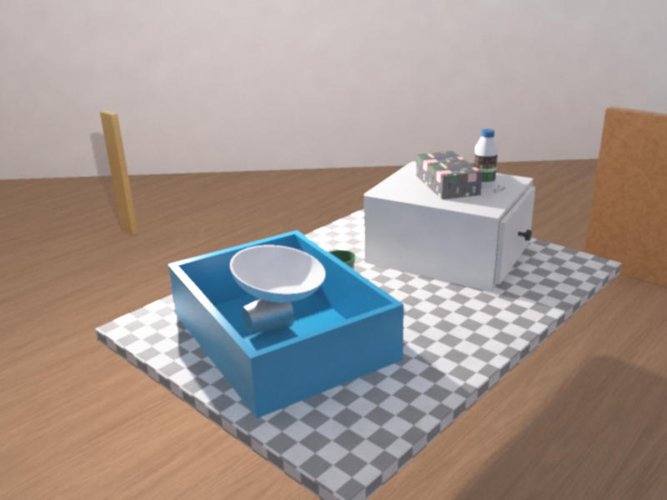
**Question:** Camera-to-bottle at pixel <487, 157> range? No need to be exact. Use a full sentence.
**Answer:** The photo places the bottle at pixel <487, 157> at a depth of 150cm.

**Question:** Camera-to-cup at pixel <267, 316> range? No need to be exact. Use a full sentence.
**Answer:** The photo places the cup at pixel <267, 316> at a depth of 126cm.

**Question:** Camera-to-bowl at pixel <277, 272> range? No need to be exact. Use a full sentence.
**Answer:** The photo places the bowl at pixel <277, 272> at a depth of 135cm.

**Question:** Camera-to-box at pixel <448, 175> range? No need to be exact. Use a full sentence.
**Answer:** The photo places the box at pixel <448, 175> at a depth of 145cm.

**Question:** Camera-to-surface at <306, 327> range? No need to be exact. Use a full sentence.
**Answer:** The photo places the surface at <306, 327> at a depth of 132cm.

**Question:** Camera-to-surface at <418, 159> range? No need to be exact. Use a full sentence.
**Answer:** The photo places the surface at <418, 159> at a depth of 158cm.

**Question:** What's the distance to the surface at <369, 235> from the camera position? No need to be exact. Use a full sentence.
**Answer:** In camera coordinates, the surface at <369, 235> has a depth of 154cm.

